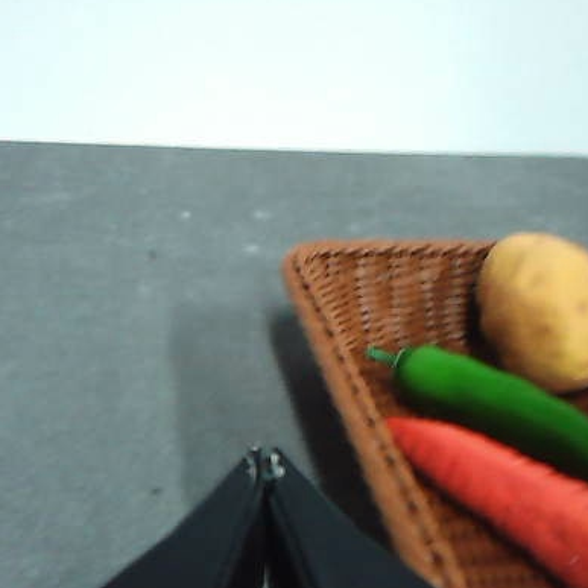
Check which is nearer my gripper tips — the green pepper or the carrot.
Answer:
the carrot
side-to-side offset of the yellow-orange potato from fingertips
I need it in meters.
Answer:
right by 0.141 metres
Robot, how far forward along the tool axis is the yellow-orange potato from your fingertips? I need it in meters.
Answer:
0.210 metres
